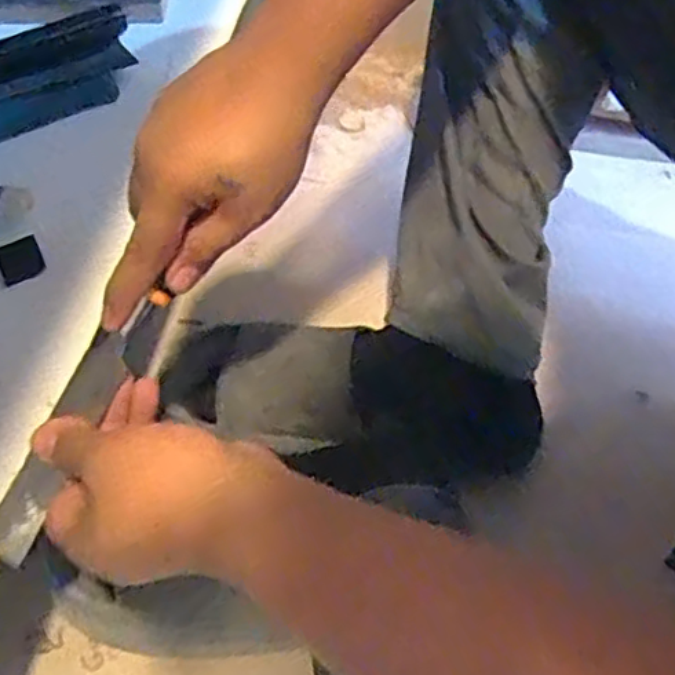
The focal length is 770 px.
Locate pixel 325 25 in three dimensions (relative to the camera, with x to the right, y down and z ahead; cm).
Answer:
(-0.6, -15.0, 35.1)

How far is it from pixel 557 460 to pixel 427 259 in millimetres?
197

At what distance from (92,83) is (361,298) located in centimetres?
29.2

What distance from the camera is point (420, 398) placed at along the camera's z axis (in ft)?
1.789

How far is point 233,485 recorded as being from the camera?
35.1 cm

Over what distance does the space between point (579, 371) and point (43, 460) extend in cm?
46.5

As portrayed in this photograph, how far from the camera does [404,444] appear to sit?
0.545 m

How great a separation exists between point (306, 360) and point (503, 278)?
5.88 inches

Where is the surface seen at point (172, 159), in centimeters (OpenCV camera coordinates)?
(-8.0, -8.7, 36.0)

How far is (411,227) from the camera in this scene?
1.934 ft

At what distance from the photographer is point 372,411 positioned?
54.2 centimetres

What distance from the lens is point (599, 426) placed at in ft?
2.172

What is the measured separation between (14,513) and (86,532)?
64 mm

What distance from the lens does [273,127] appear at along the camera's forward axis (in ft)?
1.179

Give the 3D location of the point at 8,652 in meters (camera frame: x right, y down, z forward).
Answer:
(-0.211, 0.194, 0.529)

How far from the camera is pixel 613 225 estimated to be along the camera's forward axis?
2.555ft

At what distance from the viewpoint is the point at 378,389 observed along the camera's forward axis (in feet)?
1.774

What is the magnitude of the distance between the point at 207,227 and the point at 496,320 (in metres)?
0.239
